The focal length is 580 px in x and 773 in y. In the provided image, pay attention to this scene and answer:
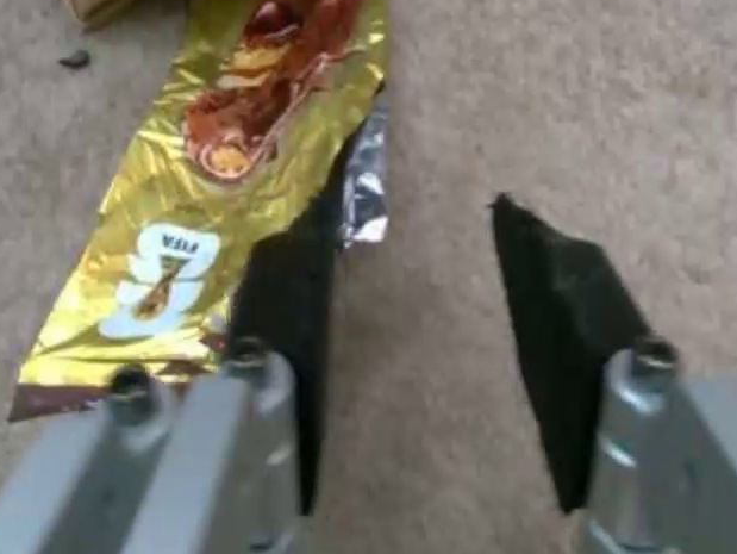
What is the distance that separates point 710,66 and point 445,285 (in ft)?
0.374

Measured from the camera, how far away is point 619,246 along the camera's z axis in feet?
0.580

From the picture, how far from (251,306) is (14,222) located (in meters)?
0.140

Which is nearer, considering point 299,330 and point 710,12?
point 299,330

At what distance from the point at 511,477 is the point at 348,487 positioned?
4.3 cm

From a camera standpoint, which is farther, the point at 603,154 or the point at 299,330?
the point at 603,154

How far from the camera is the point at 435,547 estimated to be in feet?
0.490

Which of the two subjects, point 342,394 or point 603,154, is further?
point 603,154

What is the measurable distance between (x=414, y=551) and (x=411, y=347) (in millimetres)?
42

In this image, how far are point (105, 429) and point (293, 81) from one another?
4.94 inches

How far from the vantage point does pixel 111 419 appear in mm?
77

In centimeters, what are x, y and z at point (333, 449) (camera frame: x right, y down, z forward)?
(-0.9, 3.5, 15.9)

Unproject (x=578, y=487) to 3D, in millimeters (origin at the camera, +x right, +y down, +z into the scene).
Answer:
(33, 25, 92)

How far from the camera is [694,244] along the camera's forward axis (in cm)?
17.5

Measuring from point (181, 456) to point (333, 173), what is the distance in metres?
0.088

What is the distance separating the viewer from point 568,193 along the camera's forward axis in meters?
0.184

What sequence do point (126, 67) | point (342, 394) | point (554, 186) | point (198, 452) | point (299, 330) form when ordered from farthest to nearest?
1. point (126, 67)
2. point (554, 186)
3. point (342, 394)
4. point (299, 330)
5. point (198, 452)

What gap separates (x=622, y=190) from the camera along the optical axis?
0.184 meters

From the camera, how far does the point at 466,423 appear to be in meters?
0.160

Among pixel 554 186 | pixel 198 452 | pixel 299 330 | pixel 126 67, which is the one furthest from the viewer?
pixel 126 67

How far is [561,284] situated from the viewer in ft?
0.318

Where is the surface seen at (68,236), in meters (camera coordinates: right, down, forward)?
(-0.098, -0.010, 0.187)

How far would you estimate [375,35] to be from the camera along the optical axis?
0.181m
